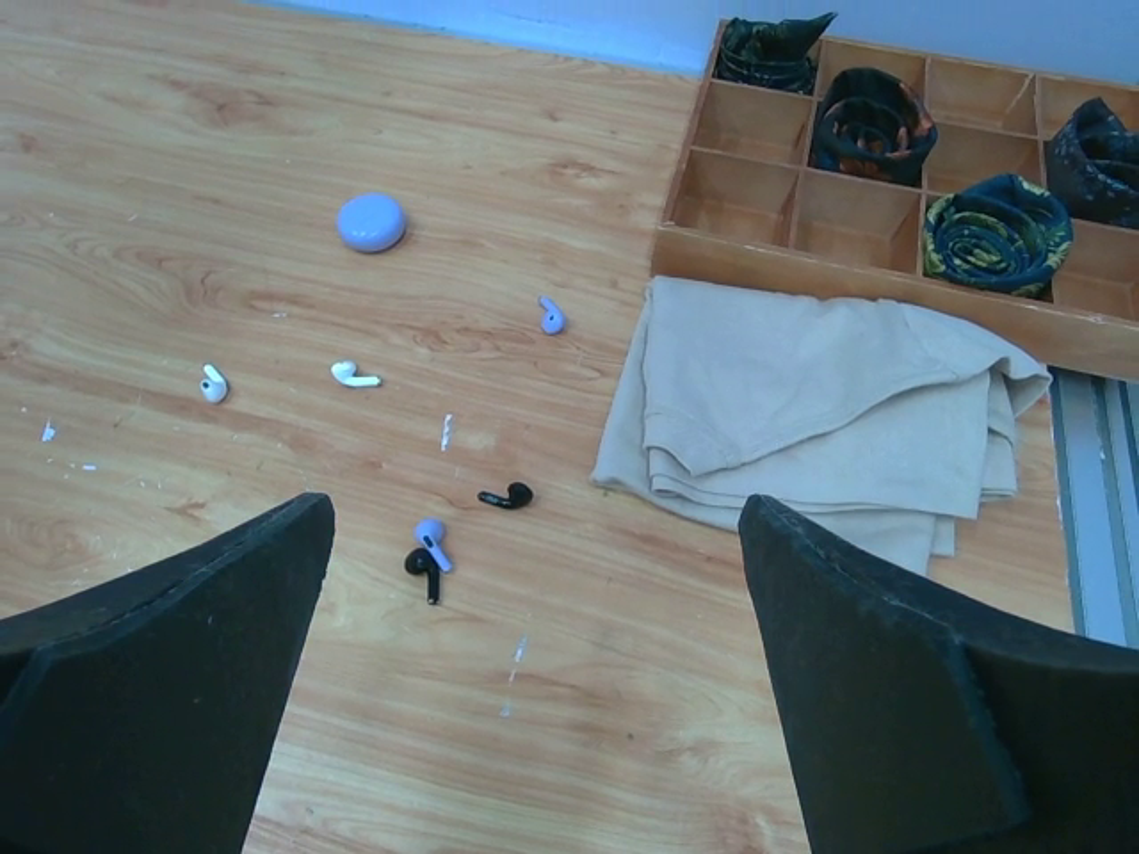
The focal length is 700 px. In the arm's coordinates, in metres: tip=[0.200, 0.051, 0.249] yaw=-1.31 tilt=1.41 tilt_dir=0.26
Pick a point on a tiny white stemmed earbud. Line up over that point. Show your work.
Tiny white stemmed earbud: pixel (346, 369)
Where the gripper would land: (543, 702)
Offset right in the image ≈ -0.132 m
Offset up in the image ≈ 0.204 m
Image right, in the arm's axes = (cos(yaw), sin(yaw)) = (cos(-1.31), sin(-1.31)) = (0.258, -0.966)
Image up, in the arm's axes = (-sin(yaw), cos(yaw)) = (0.966, 0.258)
Move = offset right · image right + offset up · image up = -0.132 · (0.258, -0.966) + 0.204 · (0.966, 0.258) = (0.163, 0.180) m
Goal = tip + move = (0.200, 0.051) + (0.163, 0.180) = (0.363, 0.231) m
Distance to move = √(0.163² + 0.180²) = 0.243 m
Lined up already (within 0.02 m)? 0.243 ≥ 0.02, so no
